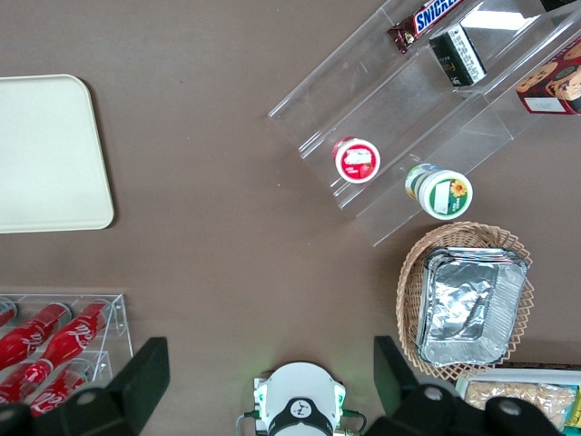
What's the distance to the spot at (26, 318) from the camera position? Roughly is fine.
Roughly 71 cm.
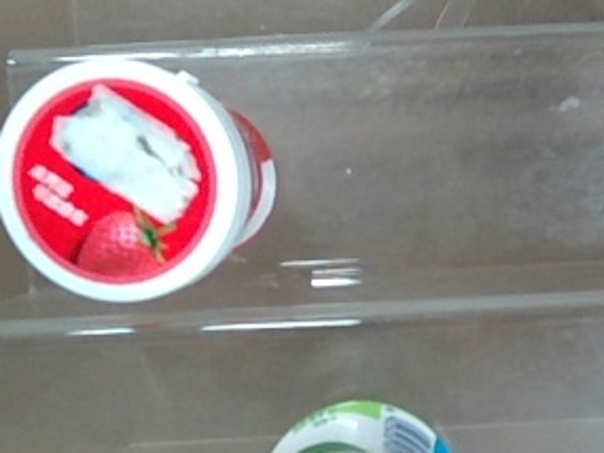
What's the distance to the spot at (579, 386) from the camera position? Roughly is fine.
Roughly 21 cm.
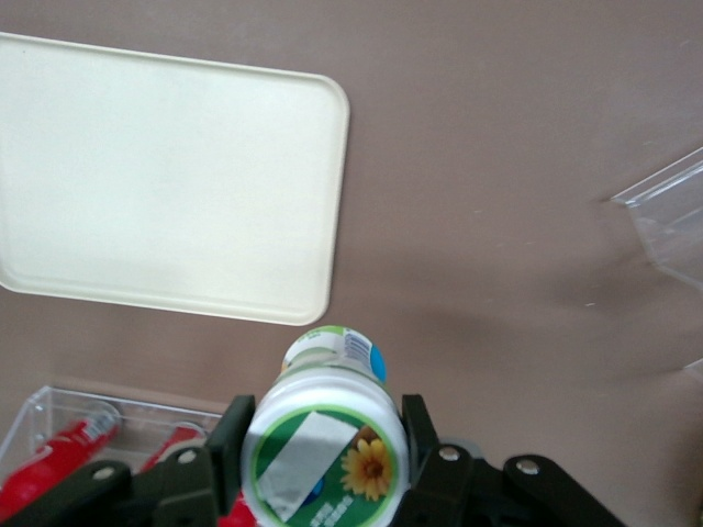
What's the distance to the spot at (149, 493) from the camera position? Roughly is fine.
Roughly 10 cm.
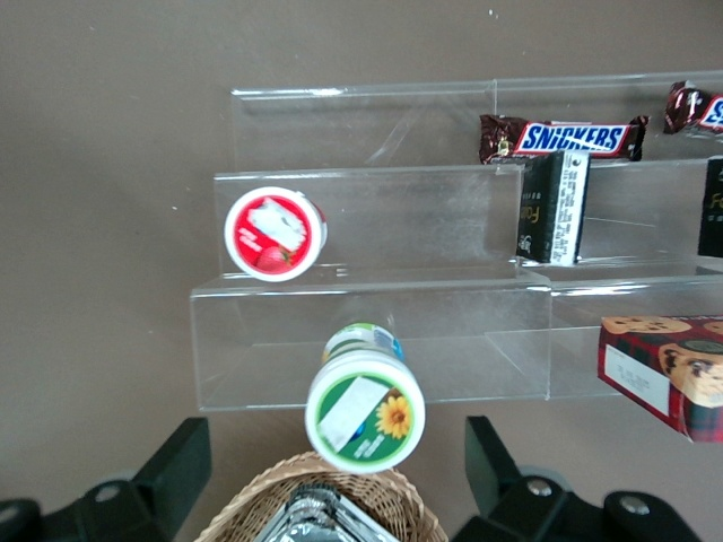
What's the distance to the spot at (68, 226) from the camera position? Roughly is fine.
Roughly 41 cm.
